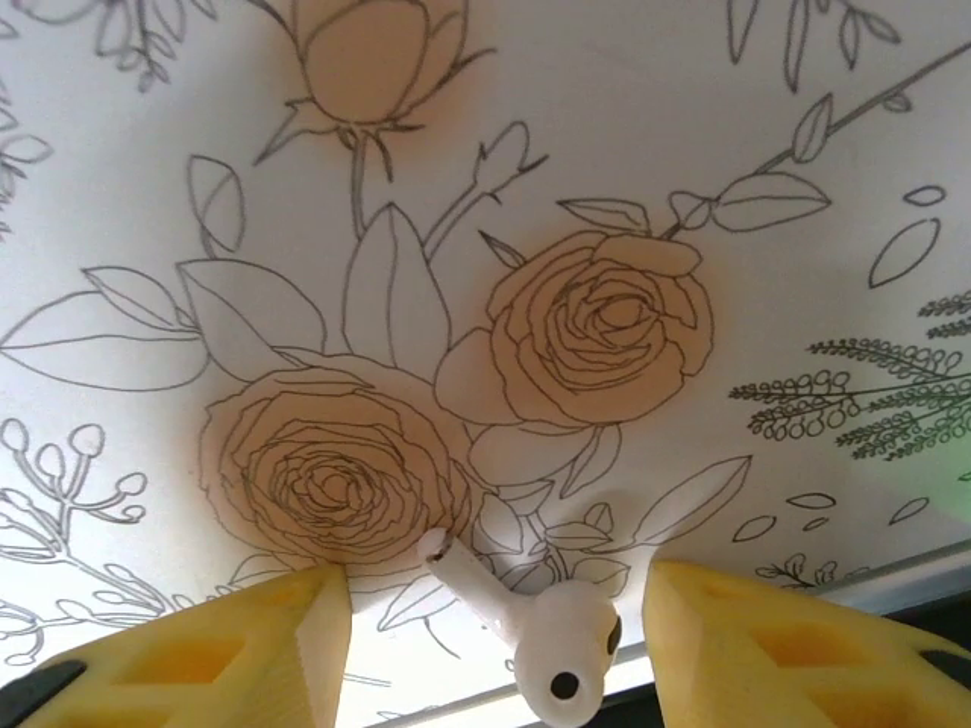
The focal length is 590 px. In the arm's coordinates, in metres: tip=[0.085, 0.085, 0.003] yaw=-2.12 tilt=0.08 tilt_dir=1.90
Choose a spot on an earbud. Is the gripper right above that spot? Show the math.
Earbud: at (562, 630)
Spot straight below the gripper: (497, 589)
Gap right in the image ≈ 0.010 m
Gap up in the image ≈ 0.004 m
Image right, in the arm's axes = (cos(yaw), sin(yaw)) = (cos(-2.12), sin(-2.12)) = (-0.522, -0.853)
Image up, in the arm's axes = (-sin(yaw), cos(yaw)) = (0.853, -0.522)
Move = gap right × image right + gap up × image up = 0.010 × (-0.522, -0.853) + 0.004 × (0.853, -0.522) = (-0.002, -0.011) m
New position = tip + move = (0.085, 0.085) + (-0.002, -0.011) = (0.083, 0.074) m
Length of the move = √((-0.002)² + (-0.011)²) = 0.011 m
Lined up (within 0.02 m)? 0.011 < 0.02, so yes
